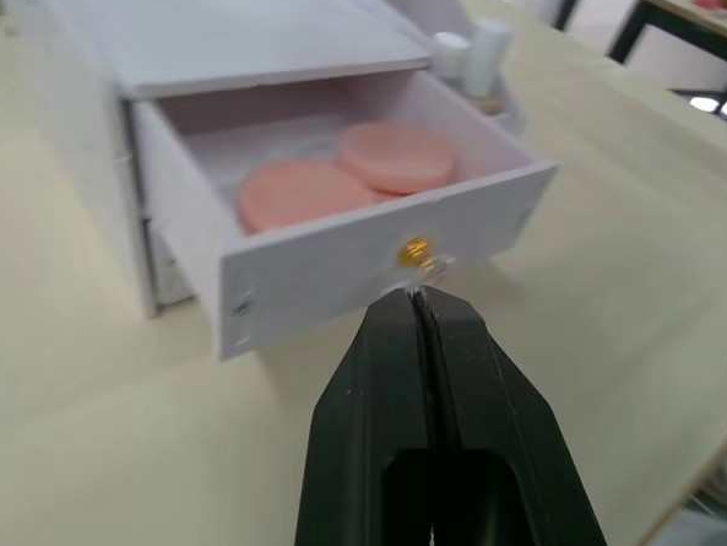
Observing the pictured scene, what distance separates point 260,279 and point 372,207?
39mm

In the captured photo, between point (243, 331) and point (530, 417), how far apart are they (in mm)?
108

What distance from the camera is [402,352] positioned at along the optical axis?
7.0cm

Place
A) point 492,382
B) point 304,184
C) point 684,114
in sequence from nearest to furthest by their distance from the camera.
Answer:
1. point 492,382
2. point 304,184
3. point 684,114

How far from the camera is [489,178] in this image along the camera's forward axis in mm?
174

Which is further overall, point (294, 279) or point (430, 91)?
point (430, 91)

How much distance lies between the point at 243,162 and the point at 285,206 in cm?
5.3

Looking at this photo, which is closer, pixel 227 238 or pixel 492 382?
pixel 492 382

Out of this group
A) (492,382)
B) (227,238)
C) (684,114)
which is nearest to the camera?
(492,382)

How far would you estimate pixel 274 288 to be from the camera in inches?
5.76

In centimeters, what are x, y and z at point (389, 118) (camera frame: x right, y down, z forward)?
(1.4, -8.5, 26.5)

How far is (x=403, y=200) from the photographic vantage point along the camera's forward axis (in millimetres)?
148

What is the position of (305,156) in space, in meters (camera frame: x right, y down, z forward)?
(-0.028, -0.056, 0.232)

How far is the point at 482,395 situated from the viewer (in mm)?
63

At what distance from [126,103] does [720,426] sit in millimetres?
337

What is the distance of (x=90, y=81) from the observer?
0.179 meters

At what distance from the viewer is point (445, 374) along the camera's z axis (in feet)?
0.216

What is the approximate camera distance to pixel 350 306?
168 millimetres

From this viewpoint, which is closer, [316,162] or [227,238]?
[227,238]

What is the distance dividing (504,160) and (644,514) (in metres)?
0.179

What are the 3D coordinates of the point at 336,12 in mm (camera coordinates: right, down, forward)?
(-16, -151, 276)

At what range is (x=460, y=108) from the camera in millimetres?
229
